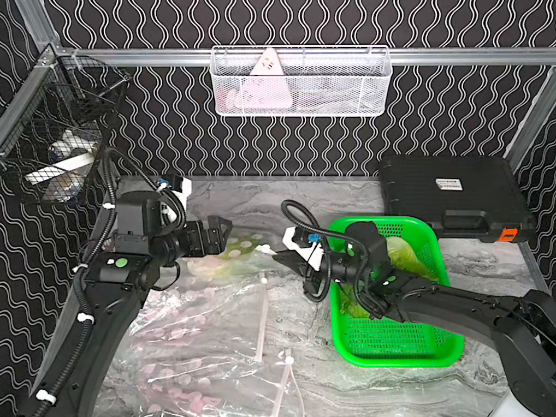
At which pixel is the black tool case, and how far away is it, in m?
(479, 198), 1.090 m
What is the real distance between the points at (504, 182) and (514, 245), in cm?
17.7
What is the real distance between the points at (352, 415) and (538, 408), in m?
0.410
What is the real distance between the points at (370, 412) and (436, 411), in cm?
13.4
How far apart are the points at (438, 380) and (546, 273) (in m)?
0.449
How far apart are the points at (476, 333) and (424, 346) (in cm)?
39.9
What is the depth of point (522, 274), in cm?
102.2
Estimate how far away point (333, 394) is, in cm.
84.6
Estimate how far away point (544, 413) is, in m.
0.477
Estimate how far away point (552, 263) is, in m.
1.032
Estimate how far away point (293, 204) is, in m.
0.669
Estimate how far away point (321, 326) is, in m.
0.944
